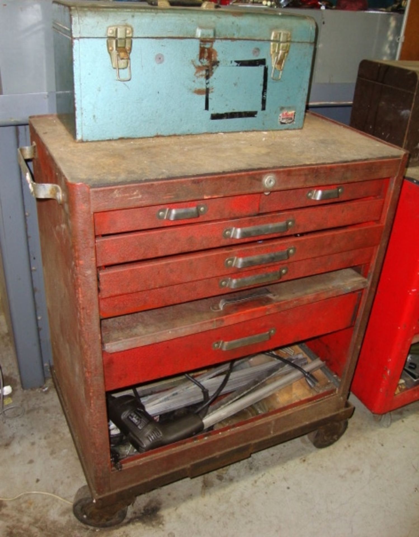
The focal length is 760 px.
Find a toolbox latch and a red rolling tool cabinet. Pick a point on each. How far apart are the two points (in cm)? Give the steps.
Toolbox latch: at (120, 49), depth ≈ 140.2 cm
Red rolling tool cabinet: at (201, 278), depth ≈ 144.5 cm
Offset across the image ≈ 45.1 cm
Depth offset = 144.5 − 140.2 = 4.3 cm
Total distance = √(offset across the image² + depth offset²) = √(45.1² + 4.3²) = 45.3 cm
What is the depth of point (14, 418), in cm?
193.9
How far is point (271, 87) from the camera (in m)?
1.577
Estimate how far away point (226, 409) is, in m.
1.778
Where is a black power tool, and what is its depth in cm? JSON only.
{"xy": [148, 425], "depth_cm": 166.5}
